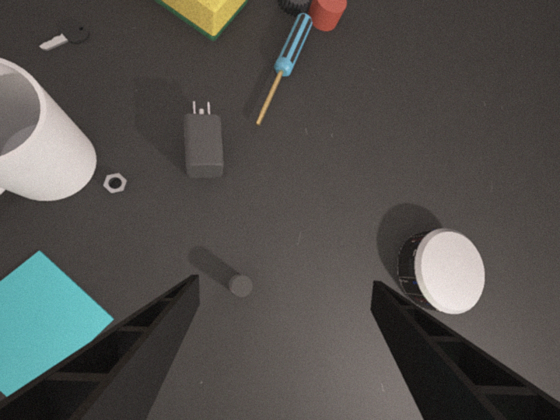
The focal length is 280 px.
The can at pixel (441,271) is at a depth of 28.1cm.
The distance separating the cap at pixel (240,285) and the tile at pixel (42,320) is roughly 15.3cm.
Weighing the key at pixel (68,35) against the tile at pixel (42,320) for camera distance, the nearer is the tile.
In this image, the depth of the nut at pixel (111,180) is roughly 24.8cm.
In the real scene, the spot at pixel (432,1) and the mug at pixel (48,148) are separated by 49.9cm, point to point.
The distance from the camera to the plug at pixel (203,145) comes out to 24.1cm.
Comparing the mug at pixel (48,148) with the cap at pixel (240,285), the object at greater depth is the cap.
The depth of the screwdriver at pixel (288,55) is 30.2cm.
